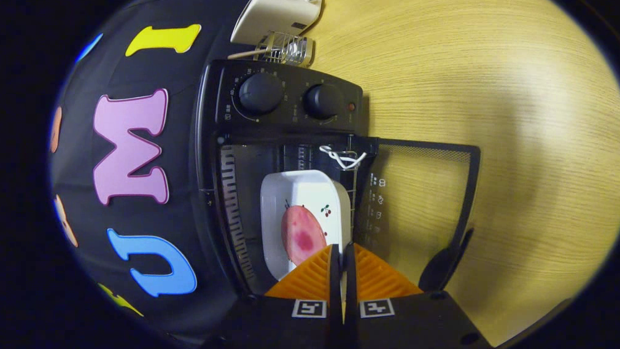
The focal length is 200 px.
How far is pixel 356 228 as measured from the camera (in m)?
0.24

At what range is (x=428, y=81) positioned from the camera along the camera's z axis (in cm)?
15.5

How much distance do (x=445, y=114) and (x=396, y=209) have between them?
125 millimetres

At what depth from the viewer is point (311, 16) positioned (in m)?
0.27

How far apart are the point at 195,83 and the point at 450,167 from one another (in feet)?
2.28

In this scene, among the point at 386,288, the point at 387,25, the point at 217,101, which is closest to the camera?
the point at 386,288

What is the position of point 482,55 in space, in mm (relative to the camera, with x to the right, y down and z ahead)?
(162, -133, 98)

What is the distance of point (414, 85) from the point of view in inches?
6.67

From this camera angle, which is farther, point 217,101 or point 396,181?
point 396,181

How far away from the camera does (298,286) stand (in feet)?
0.29

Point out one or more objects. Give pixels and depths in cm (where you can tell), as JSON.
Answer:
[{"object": "white cord", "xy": [343, 161]}, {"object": "small wire rack", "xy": [288, 47]}, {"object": "black toaster oven", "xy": [291, 99], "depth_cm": 14.3}, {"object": "white rectangular dish", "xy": [306, 188]}, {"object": "white appliance", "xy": [275, 10]}, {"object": "wooden table", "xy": [499, 91], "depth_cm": 9.6}]

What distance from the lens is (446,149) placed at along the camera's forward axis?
0.15m

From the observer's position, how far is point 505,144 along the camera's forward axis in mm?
102

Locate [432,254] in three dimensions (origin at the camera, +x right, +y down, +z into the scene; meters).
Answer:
(0.120, 0.098, 0.159)

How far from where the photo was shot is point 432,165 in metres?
0.16

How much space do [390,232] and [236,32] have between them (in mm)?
478

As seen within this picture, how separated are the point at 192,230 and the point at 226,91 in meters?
0.59

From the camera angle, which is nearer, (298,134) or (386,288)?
(386,288)
